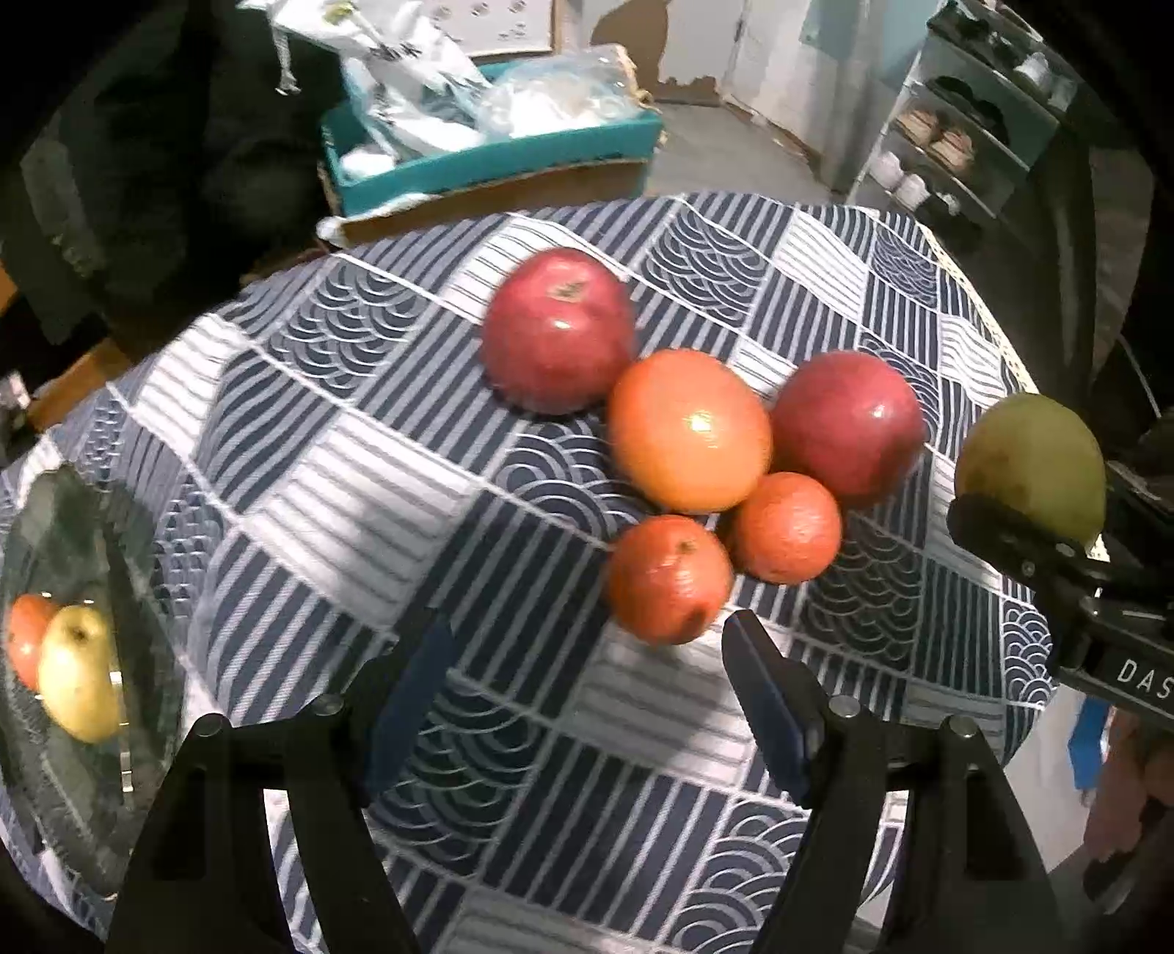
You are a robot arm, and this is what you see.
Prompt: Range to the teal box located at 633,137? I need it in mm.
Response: 371 mm

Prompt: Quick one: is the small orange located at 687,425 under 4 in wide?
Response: Yes

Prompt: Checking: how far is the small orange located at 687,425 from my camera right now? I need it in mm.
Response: 150 mm

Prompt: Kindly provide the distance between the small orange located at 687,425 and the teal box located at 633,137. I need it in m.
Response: 0.424 m

